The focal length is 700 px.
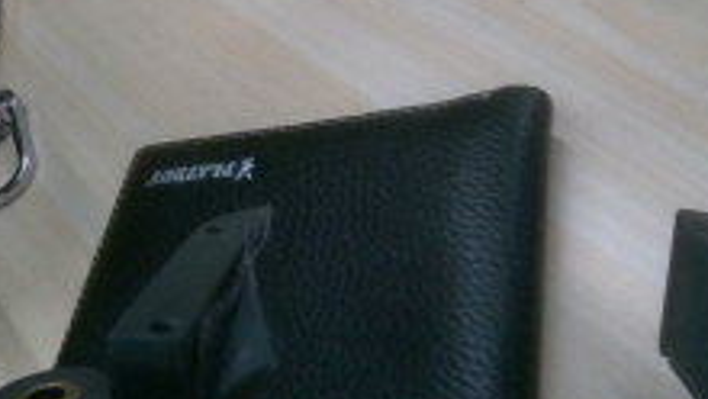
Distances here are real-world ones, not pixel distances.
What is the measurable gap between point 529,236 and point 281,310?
0.053 metres

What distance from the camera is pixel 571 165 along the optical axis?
0.157 m

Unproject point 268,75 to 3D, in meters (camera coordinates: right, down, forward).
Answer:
(-0.025, -0.037, 0.210)

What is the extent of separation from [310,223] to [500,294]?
0.047 m

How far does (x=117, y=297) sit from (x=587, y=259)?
0.108 meters

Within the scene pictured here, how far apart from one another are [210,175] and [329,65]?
50 millimetres

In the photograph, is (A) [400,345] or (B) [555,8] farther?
(B) [555,8]

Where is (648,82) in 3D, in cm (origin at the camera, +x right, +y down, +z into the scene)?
(6.9, -2.8, 16.0)

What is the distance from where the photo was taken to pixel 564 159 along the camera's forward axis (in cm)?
15.8

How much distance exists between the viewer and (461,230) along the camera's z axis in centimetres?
14.0

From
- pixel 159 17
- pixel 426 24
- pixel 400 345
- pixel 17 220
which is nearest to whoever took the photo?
pixel 400 345

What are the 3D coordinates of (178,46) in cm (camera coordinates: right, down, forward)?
(-5.6, -5.0, 23.3)

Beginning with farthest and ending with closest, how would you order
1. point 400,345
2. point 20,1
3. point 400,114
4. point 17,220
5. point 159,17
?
1. point 20,1
2. point 159,17
3. point 17,220
4. point 400,114
5. point 400,345

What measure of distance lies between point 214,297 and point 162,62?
6.76 inches

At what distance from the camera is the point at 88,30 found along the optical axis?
0.257 metres

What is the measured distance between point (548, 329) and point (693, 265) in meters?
0.056

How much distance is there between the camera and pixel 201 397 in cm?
6.9

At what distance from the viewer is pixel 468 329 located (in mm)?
128

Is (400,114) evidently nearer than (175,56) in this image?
Yes

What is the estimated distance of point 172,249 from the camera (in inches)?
6.69

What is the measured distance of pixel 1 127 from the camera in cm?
24.1

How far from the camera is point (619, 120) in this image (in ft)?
0.517
